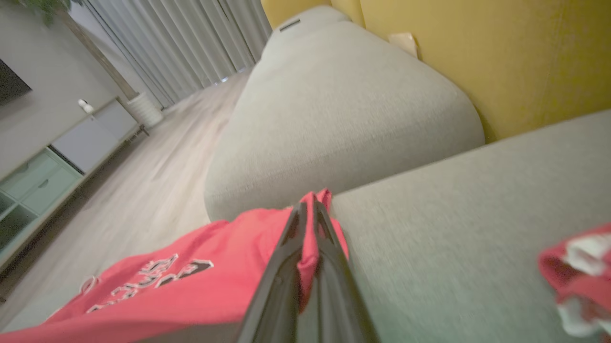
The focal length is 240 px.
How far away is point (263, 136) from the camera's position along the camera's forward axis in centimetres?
49.6

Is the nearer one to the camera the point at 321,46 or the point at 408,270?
the point at 408,270

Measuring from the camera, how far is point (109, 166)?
2420mm

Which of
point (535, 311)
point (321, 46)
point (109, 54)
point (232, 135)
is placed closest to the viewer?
point (535, 311)

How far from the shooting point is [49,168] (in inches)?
64.79

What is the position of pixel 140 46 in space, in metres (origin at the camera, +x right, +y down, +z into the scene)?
(-2.199, -1.917, 3.035)

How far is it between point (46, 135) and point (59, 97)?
0.453m

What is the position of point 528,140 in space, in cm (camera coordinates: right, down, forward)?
(23.7, -5.4, 24.1)

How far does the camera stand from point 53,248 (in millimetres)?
1505

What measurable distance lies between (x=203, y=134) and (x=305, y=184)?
173.9 centimetres

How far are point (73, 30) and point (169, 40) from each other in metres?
0.995

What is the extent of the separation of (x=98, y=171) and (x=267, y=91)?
2662 millimetres

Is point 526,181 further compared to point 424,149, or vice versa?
point 424,149

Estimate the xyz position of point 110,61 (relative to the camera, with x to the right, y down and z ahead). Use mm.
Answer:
(-2327, -1536, 2691)

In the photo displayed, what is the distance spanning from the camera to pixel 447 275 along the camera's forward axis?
6.35 inches

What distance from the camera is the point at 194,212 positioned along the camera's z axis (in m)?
1.094

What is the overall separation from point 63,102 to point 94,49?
775mm

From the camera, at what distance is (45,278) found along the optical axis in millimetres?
1255

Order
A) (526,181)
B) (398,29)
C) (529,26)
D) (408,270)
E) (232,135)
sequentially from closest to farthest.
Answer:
(408,270), (526,181), (529,26), (232,135), (398,29)

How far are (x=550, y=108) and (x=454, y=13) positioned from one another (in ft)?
0.757

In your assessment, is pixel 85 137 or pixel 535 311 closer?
pixel 535 311

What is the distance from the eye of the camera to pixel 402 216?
218mm

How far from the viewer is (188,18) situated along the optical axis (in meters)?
2.859
